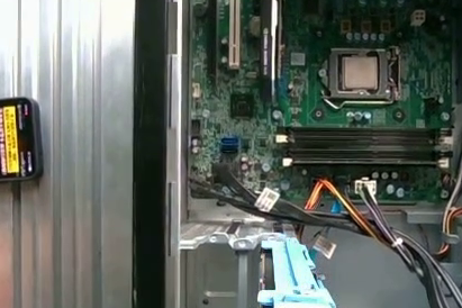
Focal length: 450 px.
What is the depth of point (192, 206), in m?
0.425
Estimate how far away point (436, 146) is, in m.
0.405
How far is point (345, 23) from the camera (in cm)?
40.8
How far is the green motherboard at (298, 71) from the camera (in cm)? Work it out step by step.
Actual span ≈ 24.5 cm
Edge pixels: (190, 69), (452, 75)
Apparent span = √((452 − 190)² + (75 − 69)²) = 262 px
Depth = focal length × actual span / apparent span = 450 × 24.5 / 262 = 42.1 cm
